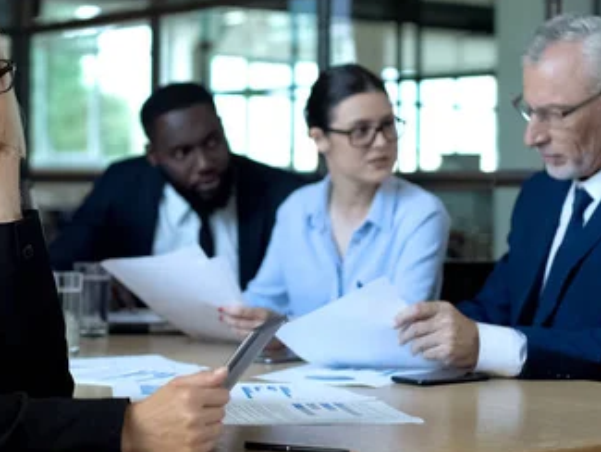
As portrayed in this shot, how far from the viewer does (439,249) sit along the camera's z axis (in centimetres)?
293

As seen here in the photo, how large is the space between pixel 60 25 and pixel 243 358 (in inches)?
140

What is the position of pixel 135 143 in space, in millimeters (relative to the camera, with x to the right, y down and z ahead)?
(-645, -323, 5273)

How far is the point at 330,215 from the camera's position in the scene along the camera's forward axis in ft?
10.2

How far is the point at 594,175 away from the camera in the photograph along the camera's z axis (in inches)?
105

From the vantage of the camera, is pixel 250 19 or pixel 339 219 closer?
pixel 339 219

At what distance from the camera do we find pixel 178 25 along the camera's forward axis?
14.8 feet

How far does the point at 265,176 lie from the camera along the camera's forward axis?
371cm

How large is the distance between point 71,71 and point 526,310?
3005mm

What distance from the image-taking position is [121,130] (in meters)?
5.47

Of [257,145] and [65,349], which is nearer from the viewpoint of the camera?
[65,349]

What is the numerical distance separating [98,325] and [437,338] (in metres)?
0.95

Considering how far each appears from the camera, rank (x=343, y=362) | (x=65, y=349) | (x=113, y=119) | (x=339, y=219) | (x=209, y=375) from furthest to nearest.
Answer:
(x=113, y=119)
(x=339, y=219)
(x=343, y=362)
(x=65, y=349)
(x=209, y=375)

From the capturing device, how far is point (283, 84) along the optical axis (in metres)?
4.27

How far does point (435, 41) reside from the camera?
14.5 feet

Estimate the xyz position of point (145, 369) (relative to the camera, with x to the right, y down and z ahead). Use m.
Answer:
(-0.28, 0.26, 2.42)

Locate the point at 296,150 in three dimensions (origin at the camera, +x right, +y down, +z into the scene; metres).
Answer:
(-0.01, -0.23, 4.12)

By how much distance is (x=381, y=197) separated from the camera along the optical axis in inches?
118

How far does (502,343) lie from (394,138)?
0.85 metres

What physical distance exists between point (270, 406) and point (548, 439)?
411 millimetres

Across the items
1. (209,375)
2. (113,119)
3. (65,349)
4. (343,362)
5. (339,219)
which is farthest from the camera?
(113,119)

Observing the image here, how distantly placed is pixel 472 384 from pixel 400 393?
0.54 ft

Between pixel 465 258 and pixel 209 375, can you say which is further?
pixel 465 258
